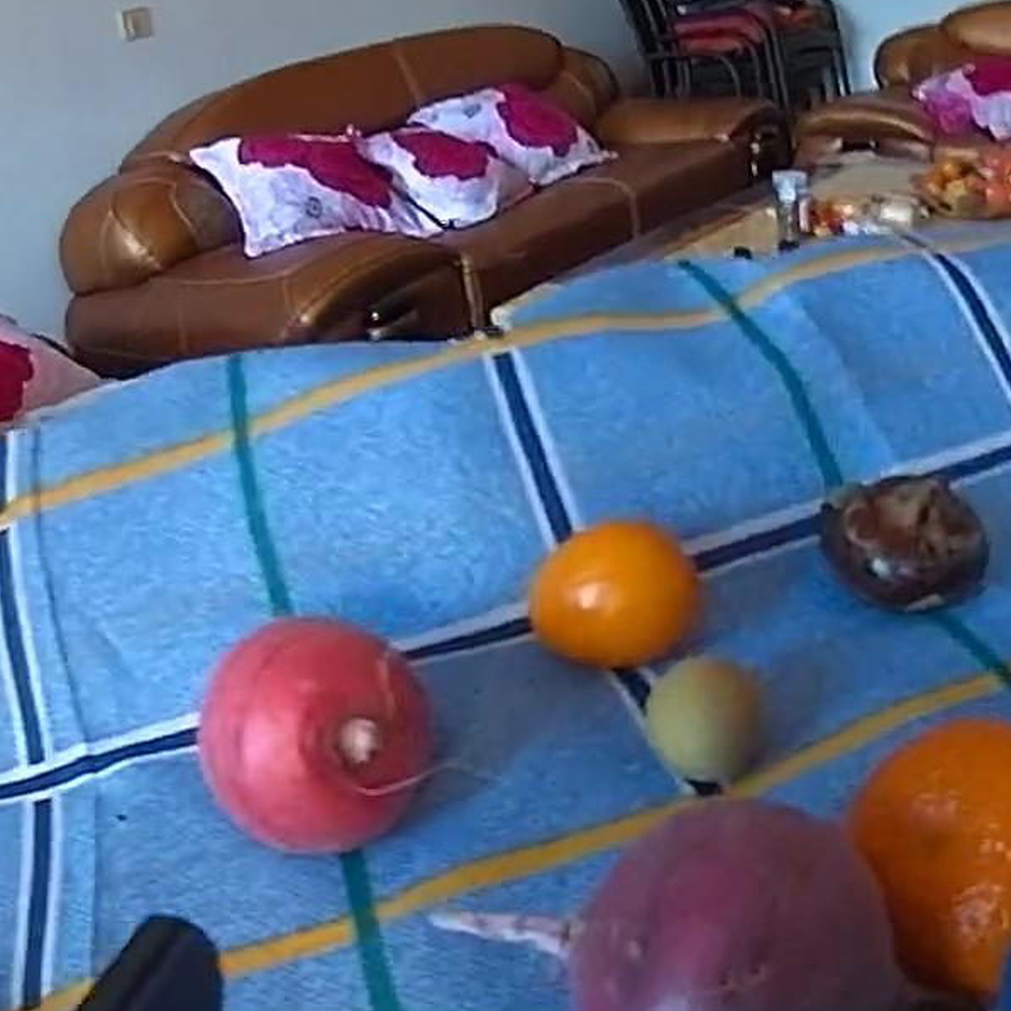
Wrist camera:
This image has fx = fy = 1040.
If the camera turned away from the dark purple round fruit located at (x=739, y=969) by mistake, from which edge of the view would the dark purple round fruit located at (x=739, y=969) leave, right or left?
Right
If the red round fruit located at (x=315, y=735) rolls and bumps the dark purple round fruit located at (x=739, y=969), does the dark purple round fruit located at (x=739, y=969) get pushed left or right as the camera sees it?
Right
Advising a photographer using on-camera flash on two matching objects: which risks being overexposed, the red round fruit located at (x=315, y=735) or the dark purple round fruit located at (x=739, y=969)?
The dark purple round fruit
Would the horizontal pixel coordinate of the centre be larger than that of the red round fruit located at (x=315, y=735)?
Yes
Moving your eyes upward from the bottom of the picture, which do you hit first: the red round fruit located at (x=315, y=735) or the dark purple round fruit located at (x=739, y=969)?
The dark purple round fruit
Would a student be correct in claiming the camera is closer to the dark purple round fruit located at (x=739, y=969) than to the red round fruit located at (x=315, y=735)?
Yes
